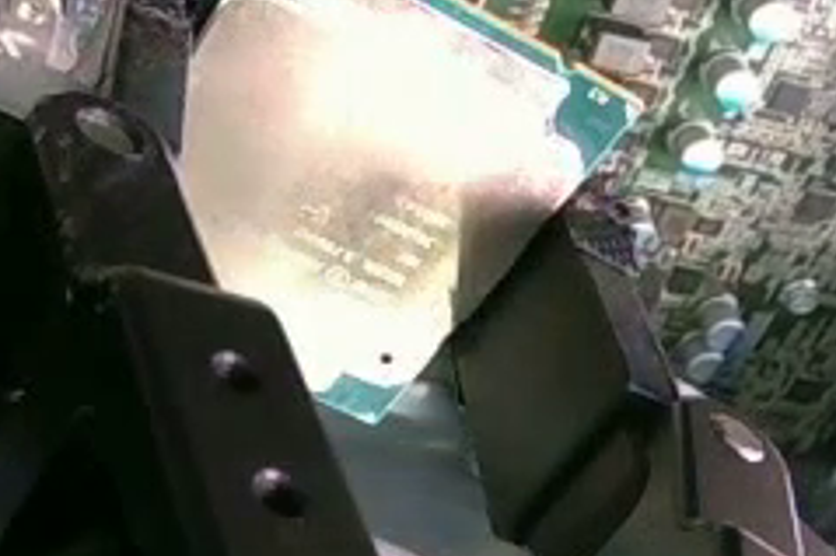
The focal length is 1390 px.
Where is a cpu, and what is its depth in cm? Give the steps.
Position in the image: (365, 183)
Edge pixels: (207, 18), (502, 270)
Span in the image = √((502 - 207)² + (270 - 18)²) = 388 px
True span ≈ 4.0 cm
Distance from the camera = focal length × true span / span in the image = 1390 × 4.0 / 388 = 14.3 cm
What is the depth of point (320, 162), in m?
0.14
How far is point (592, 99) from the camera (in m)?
0.14
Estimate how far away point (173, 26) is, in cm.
13.8
